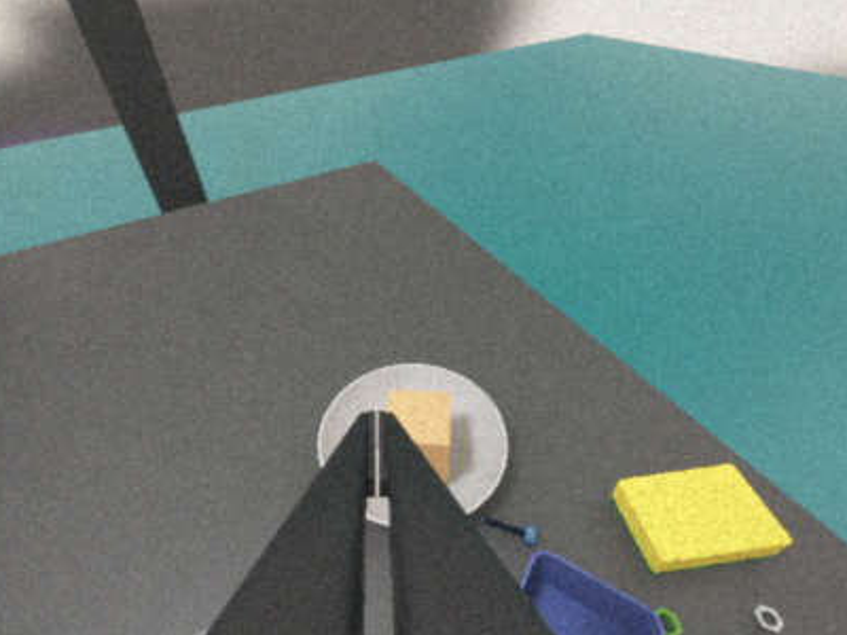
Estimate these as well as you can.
Operator: does the box located at [426, 424] fall within 200 mm of gripper tips
A) No B) Yes
Robot: A
Operator: Is the nut located at [672, 623] left or right of the gripper, and by how much?
A) 232 mm to the right B) 232 mm to the left
Robot: A
Operator: How far is the nut located at [771, 617] displaced sideways from the gripper fingers?
A) 309 mm to the right B) 309 mm to the left
Robot: A
Operator: Lateral offset, tool tip to the bin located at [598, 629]?
A) 175 mm to the right B) 175 mm to the left
Robot: A
Operator: How much up or down, in tool terms, separates the jaws' aim from the bin?
A) 269 mm down B) 269 mm up
Robot: A
Operator: Compared with the jaws, is the bowl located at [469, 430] on the left or the right?
A) right B) left
Robot: A
